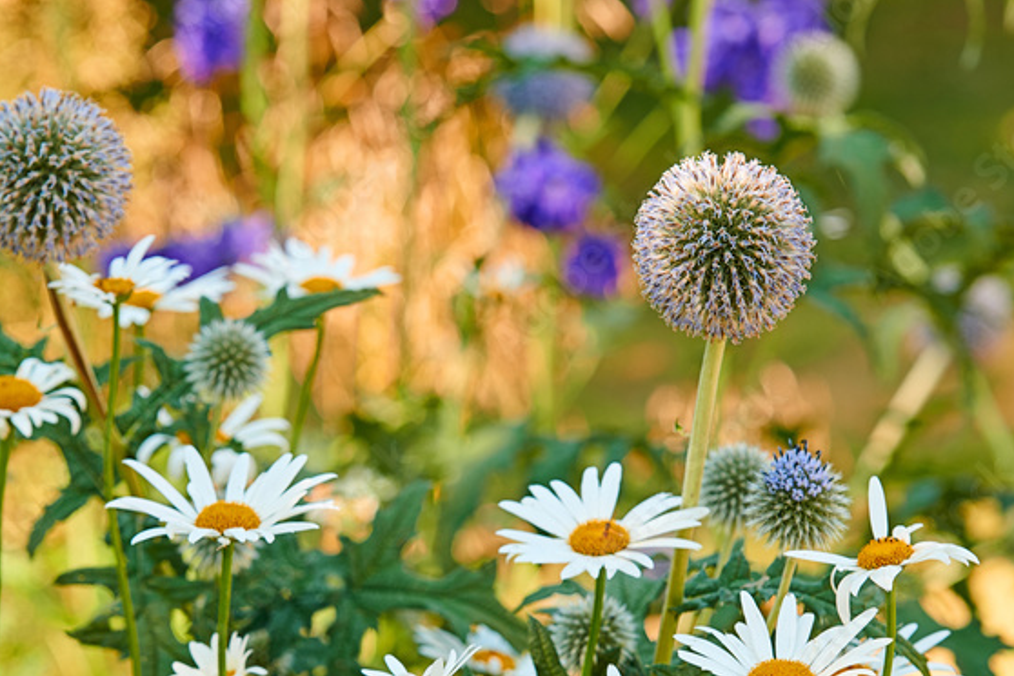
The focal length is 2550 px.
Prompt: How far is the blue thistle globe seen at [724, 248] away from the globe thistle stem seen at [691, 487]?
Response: 6.4 cm.

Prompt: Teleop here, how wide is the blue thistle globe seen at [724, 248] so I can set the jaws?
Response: 4.7 cm.

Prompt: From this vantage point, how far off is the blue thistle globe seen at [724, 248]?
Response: 67.1 cm.

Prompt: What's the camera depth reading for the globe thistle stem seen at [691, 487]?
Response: 68.1 cm.

